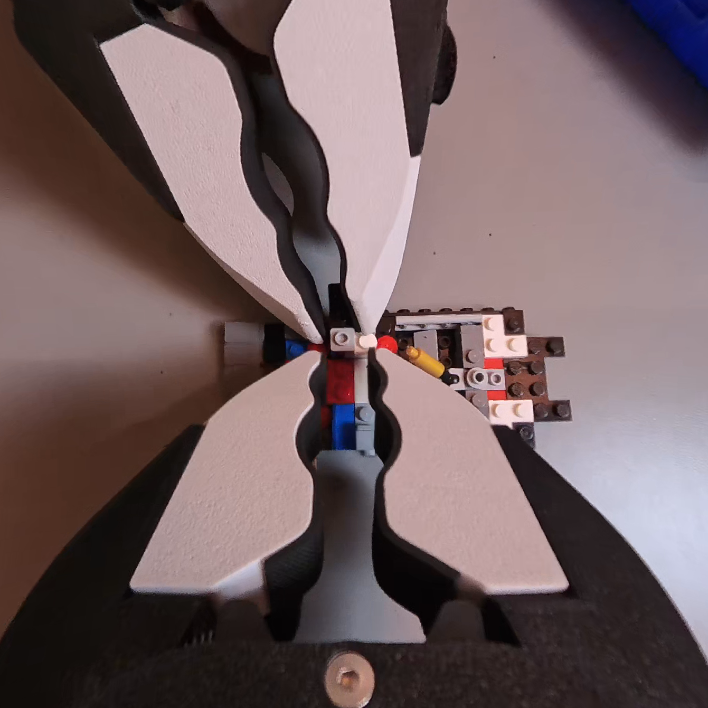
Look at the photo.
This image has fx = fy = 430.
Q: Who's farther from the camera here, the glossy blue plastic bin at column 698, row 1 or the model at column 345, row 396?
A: the glossy blue plastic bin
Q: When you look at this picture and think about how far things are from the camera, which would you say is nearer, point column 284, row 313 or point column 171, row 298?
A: point column 284, row 313
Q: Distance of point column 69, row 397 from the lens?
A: 15.5 centimetres
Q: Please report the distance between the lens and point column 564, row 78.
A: 20.0 centimetres
